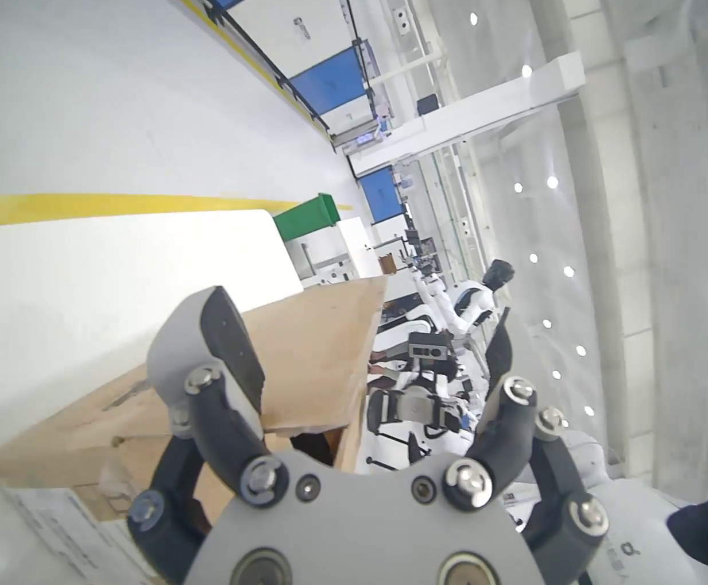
farther item, point (380,22) vs point (247,172):
point (380,22)
farther item, point (190,169) vs point (373,158):
point (373,158)
farther item, point (572,46) vs point (358,137):
point (358,137)
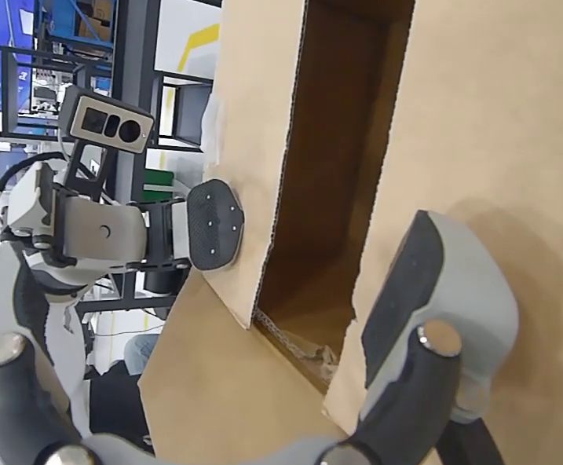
farther item, point (506,330) vs point (151,261):
point (151,261)
farther item, point (260,109) vs point (432,9):
point (260,109)
farther item, point (290,21) vs point (112,107):
point (112,107)
